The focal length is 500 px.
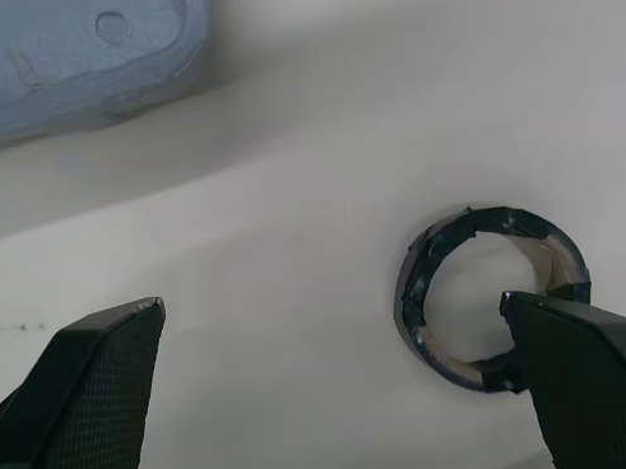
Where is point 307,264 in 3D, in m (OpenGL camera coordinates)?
(-0.001, -0.007, -0.122)

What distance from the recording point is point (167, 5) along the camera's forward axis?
112 millimetres

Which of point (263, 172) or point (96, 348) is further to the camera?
point (263, 172)

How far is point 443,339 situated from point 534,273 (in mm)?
29

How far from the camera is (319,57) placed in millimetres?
122

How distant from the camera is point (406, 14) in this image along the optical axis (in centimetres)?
12.7

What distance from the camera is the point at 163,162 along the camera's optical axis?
0.116 m

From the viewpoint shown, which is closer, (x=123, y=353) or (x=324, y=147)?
(x=123, y=353)

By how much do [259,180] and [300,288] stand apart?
2.8 cm

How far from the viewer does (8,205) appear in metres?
0.113

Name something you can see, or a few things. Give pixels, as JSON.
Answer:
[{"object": "black tape roll", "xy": [491, 296]}]

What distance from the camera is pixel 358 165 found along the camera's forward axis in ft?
0.407

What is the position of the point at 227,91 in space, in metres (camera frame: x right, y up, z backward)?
(-0.020, 0.034, -0.119)

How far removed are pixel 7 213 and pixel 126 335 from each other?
0.058 m

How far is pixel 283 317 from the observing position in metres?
0.120

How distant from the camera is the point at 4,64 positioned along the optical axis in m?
0.110

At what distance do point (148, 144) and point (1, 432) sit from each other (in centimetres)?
7.5
